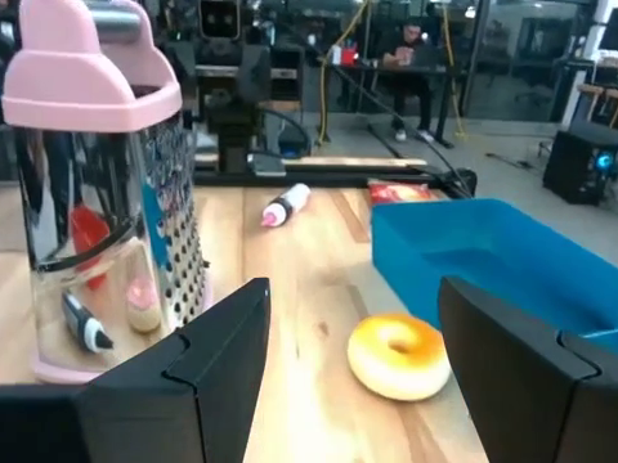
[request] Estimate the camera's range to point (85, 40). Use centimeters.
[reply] About 22.0 cm from the camera.
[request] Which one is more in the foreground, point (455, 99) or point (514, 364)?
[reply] Pretty sure it's point (514, 364).
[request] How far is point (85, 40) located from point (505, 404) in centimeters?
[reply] About 24.8 cm, straight-line.
